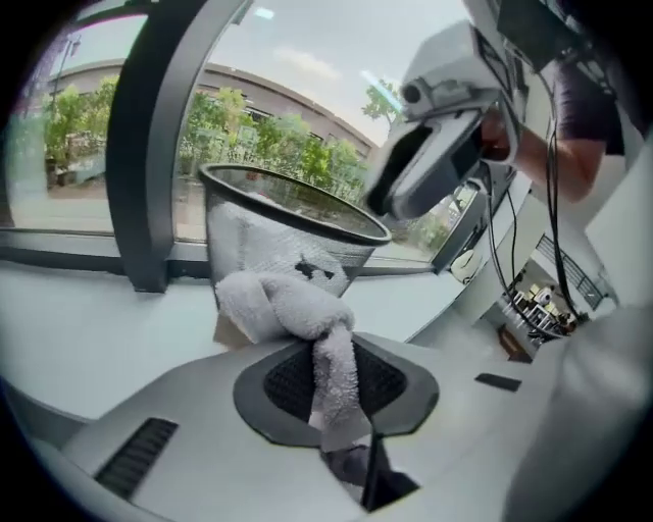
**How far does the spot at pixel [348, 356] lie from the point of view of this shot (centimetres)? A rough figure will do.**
8 cm

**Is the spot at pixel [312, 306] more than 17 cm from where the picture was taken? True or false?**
False

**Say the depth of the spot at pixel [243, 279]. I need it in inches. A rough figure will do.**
4 in

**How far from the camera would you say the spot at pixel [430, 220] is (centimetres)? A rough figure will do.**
73 cm

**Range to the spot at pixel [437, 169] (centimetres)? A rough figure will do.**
7 cm

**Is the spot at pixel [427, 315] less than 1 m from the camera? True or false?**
True

